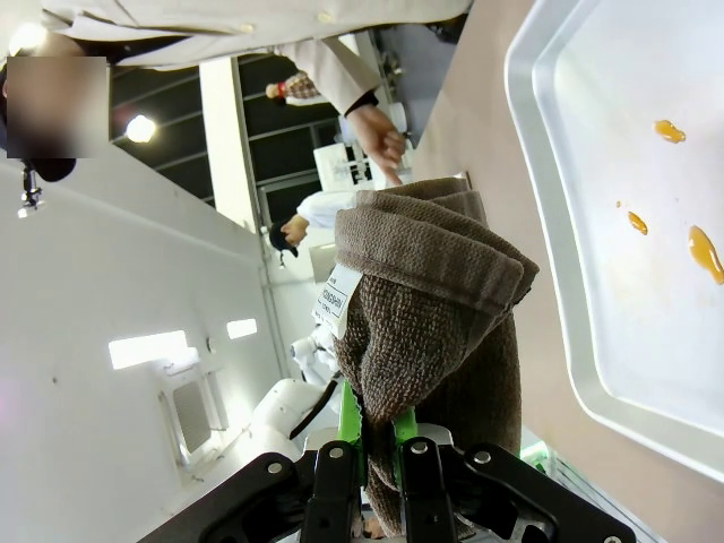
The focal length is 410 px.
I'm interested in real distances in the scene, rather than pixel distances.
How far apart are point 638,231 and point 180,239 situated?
3.626 meters

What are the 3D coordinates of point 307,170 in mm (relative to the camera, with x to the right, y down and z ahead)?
(-788, -1593, 5847)

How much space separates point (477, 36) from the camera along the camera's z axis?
45.3 cm

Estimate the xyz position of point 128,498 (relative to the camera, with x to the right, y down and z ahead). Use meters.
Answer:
(-1.304, 1.226, 1.820)

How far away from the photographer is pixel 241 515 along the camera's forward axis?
7.7cm

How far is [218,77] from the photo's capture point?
504.4 centimetres

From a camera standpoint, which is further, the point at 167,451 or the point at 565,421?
the point at 167,451

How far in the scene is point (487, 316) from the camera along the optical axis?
0.111m

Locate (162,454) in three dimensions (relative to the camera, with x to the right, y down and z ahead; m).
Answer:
(-1.303, 1.145, 2.321)

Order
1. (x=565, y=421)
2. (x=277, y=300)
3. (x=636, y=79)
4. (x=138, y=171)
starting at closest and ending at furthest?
(x=636, y=79)
(x=565, y=421)
(x=138, y=171)
(x=277, y=300)

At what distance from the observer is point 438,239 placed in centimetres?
10.8

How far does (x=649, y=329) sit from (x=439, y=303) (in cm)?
25.7

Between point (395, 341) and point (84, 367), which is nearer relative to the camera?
point (395, 341)

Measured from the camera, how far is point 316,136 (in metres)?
5.801

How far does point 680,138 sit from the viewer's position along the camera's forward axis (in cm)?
19.1

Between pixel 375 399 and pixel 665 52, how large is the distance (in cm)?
26.0

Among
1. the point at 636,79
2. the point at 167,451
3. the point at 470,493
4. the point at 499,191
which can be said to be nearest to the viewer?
the point at 470,493

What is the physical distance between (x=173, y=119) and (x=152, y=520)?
15.485 ft

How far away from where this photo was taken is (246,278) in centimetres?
486.4

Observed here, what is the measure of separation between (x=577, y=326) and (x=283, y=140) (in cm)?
592.5

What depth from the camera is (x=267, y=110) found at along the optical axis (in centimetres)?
558.3

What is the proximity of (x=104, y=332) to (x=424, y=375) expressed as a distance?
8.265 feet

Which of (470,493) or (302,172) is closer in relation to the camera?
(470,493)
